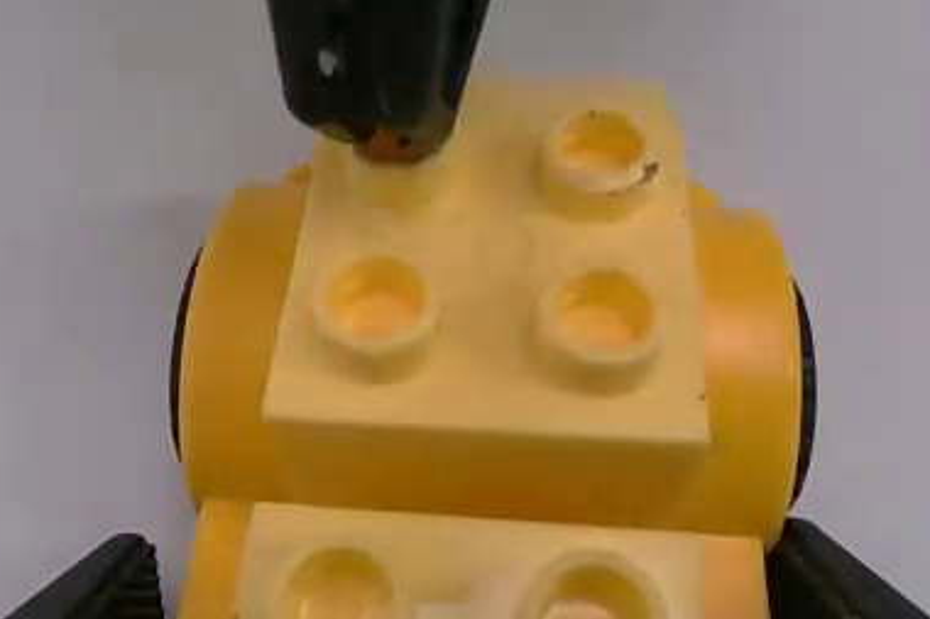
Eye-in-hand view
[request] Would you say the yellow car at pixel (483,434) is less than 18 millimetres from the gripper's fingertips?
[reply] no
